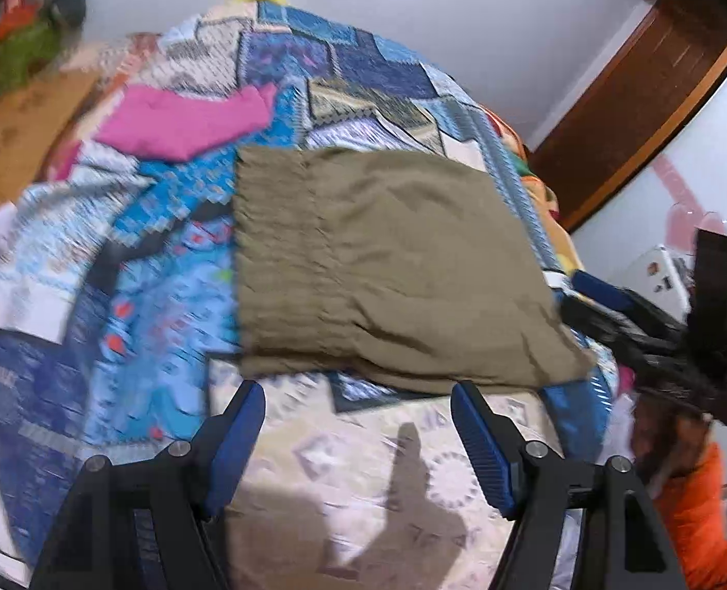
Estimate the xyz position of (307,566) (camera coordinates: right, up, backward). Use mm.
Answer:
(-22, -108, -90)

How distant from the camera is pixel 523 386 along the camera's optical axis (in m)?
0.181

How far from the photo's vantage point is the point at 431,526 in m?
0.112

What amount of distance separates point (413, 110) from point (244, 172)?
0.379m

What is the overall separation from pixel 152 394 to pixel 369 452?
0.377ft

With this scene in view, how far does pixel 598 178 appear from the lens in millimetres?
1552

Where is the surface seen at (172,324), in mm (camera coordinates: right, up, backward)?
(-109, -16, -158)

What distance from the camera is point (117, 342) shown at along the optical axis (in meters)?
0.180

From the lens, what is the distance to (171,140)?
0.306 meters

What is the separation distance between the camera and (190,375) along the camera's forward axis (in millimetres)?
141

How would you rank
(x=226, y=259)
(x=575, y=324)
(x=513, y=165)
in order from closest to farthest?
(x=575, y=324), (x=226, y=259), (x=513, y=165)

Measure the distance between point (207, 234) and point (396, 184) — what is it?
5.89 inches

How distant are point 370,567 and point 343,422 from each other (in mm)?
71

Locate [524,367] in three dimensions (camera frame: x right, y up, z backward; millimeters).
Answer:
(106, -47, -187)

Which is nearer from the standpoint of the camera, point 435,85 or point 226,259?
point 226,259

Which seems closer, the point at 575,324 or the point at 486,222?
the point at 575,324

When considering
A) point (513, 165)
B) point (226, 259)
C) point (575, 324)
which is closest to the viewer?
point (575, 324)

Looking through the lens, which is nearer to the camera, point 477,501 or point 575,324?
point 477,501

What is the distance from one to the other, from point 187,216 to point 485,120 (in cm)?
60.5

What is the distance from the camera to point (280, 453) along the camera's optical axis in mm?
123

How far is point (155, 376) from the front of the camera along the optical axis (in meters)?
0.140

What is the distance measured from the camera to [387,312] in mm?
171

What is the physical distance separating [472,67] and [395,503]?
2047mm
